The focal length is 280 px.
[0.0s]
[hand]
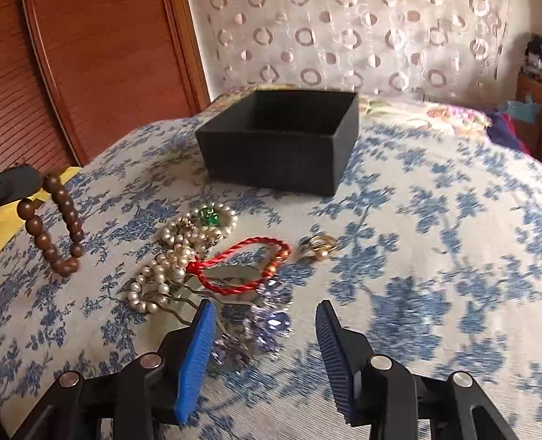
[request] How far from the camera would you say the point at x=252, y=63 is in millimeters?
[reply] 2006
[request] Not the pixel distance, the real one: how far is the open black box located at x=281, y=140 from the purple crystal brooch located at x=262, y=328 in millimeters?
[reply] 143
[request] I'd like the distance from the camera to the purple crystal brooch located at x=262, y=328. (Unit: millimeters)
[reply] 135
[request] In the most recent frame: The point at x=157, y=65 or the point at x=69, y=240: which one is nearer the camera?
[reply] point at x=69, y=240
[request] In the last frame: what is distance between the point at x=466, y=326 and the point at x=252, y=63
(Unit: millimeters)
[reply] 2306
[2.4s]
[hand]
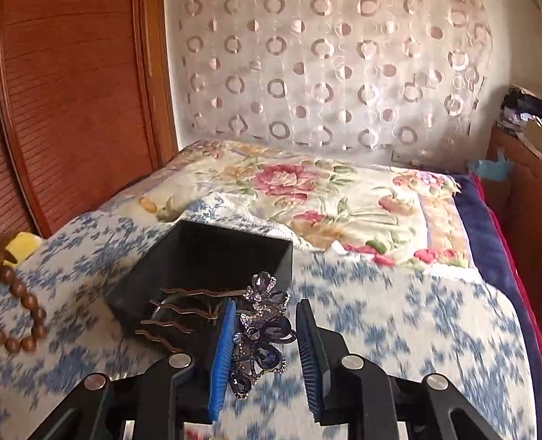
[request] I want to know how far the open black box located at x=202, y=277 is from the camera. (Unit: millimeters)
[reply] 300
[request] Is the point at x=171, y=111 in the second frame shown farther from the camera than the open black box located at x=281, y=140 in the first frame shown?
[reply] yes
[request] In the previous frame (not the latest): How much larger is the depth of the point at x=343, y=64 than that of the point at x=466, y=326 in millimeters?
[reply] 1655
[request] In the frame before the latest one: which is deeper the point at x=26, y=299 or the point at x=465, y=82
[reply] point at x=465, y=82
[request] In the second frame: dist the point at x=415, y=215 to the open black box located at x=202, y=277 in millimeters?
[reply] 862
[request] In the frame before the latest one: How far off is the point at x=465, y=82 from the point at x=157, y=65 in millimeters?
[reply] 1932
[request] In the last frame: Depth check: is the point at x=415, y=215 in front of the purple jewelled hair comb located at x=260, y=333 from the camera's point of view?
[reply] no
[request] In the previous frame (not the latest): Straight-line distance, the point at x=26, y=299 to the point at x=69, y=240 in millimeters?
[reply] 83
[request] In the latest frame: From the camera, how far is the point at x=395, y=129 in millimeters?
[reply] 1795
